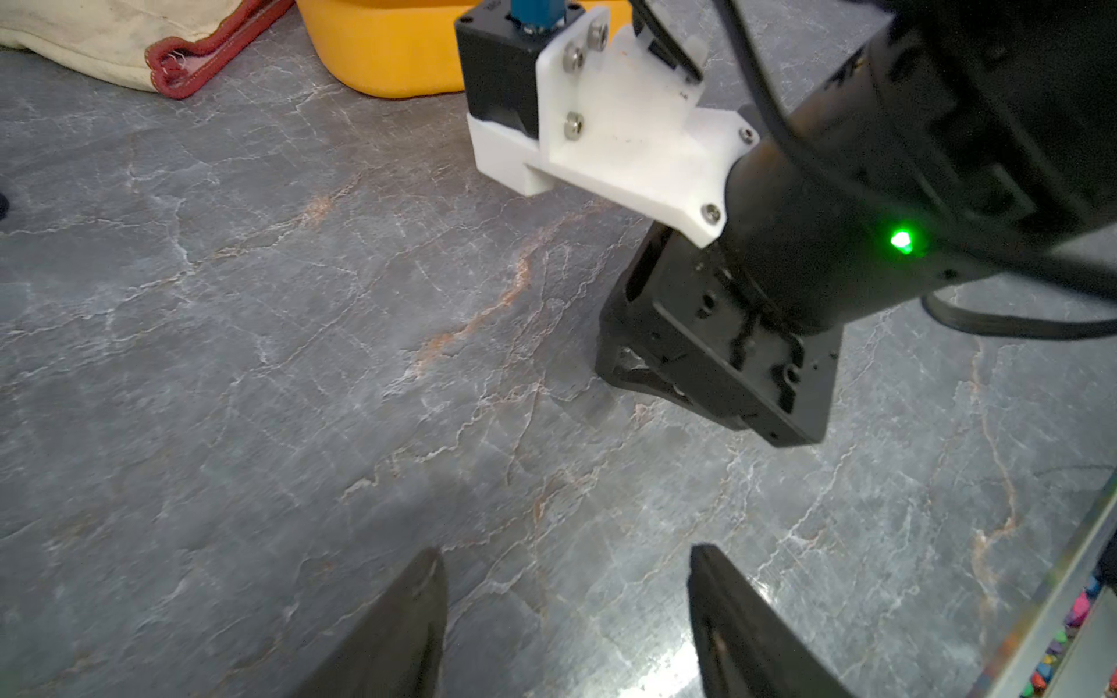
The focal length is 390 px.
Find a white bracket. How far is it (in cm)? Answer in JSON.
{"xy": [653, 153], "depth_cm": 11.2}
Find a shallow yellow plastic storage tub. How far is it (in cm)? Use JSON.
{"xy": [386, 45], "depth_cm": 21.8}
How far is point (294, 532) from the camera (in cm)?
15.2
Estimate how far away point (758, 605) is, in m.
0.07
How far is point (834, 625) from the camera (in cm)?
17.9
